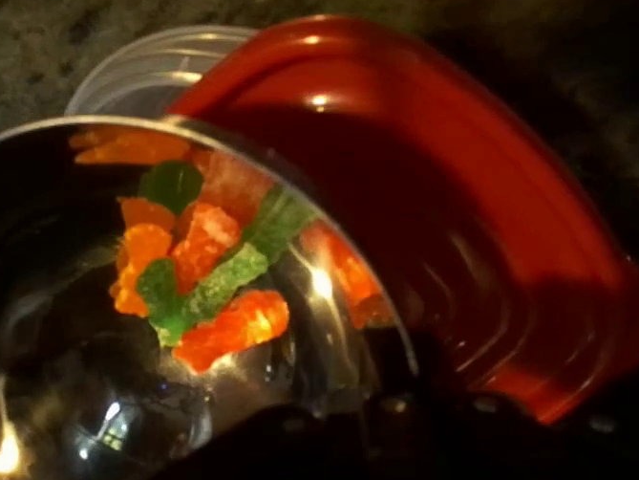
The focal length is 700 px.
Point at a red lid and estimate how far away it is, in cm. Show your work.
Position in the image: (459, 206)
Edge pixels: (259, 33), (619, 374)
Size in the image = sqrt((619 - 259)**2 + (374 - 33)**2) = 496 px
Physical size ~ 14.3 cm
Distance from the camera = focal length * physical size / size in the image = 700 * 14.3 / 496 = 20.2 cm
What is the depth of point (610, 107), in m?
0.26
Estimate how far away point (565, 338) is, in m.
0.21
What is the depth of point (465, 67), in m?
0.27
